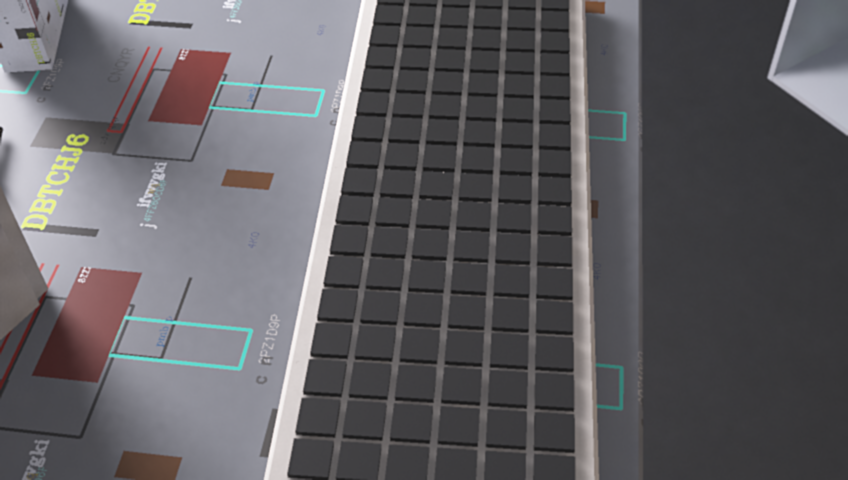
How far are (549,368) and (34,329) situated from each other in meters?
0.233

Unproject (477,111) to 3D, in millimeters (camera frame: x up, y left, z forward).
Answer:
(66, -28, 536)

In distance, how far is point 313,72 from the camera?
585 millimetres

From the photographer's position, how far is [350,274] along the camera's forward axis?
466 mm

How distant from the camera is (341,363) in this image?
1.424 feet

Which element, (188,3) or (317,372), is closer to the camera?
(317,372)

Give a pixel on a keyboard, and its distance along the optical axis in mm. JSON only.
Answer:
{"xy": [451, 256], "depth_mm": 476}

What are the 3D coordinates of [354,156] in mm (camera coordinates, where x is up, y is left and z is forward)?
(42, 35, 516)

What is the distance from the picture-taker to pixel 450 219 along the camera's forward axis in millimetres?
491

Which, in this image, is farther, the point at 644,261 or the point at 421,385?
the point at 644,261

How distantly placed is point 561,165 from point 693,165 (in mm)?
1128

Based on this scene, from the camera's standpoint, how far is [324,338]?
44.3cm

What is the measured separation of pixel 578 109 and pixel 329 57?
150 millimetres

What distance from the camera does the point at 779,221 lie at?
4.927 ft

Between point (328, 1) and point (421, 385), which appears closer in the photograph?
point (421, 385)

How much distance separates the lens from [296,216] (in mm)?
513

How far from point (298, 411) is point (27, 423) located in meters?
0.117

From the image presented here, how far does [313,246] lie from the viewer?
0.482 meters
